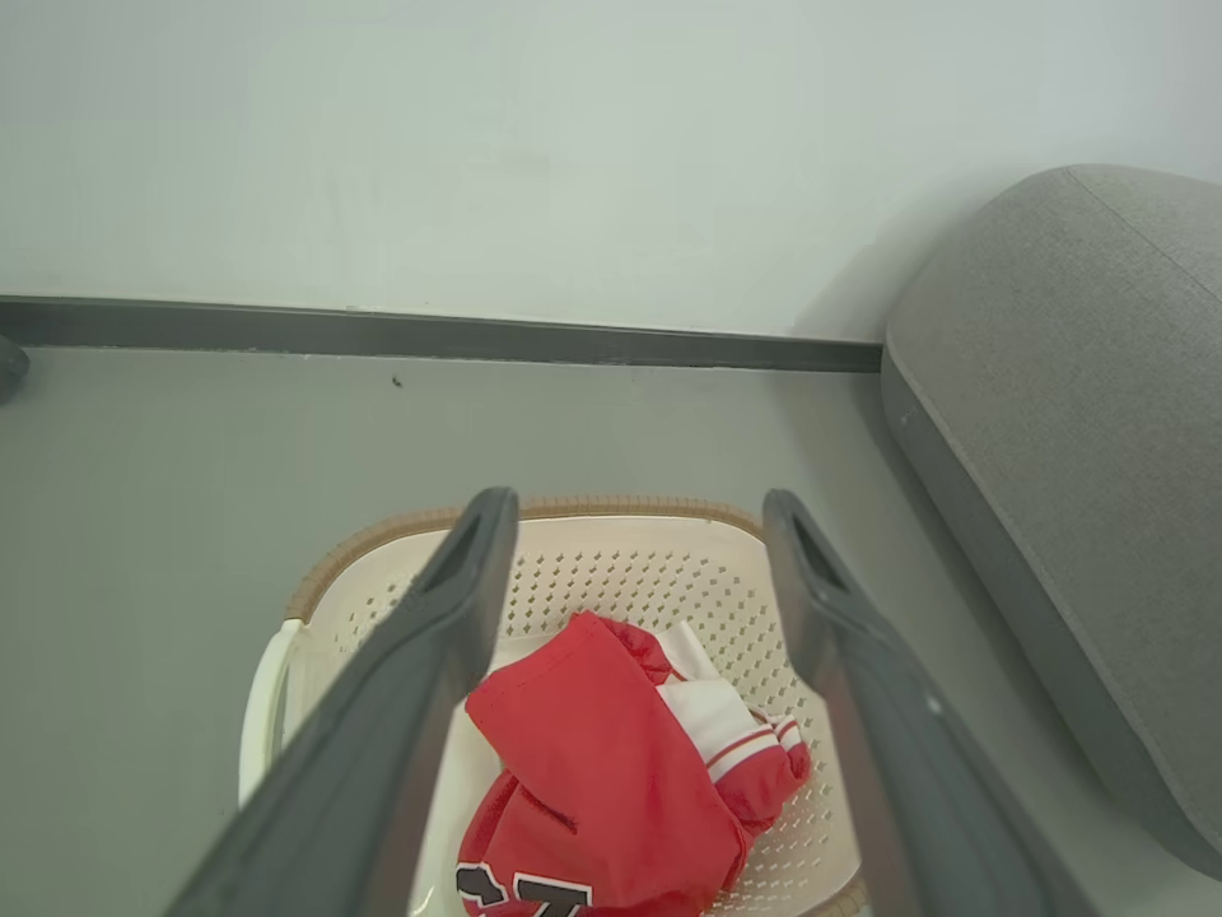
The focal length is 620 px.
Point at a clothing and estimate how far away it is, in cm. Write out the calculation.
Pixel: (651, 774)
Edges: (504, 762), (803, 780)
Apparent size = sqrt((803 - 504)**2 + (780 - 762)**2) = 300 px
Physical size ~ 17.7 cm
Depth = focal length * physical size / apparent size = 620 * 17.7 / 300 = 36.6 cm
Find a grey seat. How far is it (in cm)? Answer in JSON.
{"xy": [1166, 409], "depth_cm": 40.8}
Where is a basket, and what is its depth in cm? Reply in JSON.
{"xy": [657, 562], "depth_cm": 42.0}
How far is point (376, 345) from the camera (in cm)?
58.2
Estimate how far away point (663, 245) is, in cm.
57.4
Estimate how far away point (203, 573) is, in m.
0.428
